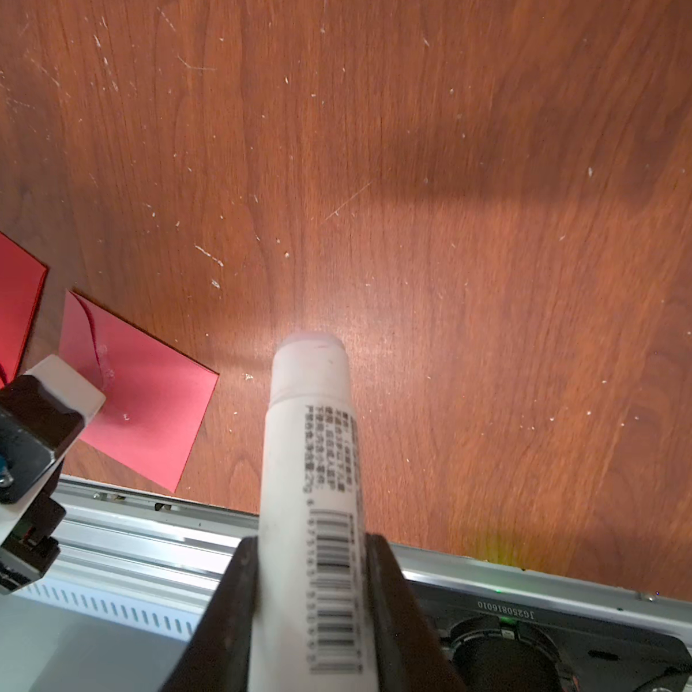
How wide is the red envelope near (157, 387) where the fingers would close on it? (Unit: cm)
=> 10.2
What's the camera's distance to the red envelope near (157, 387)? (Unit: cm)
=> 25.1
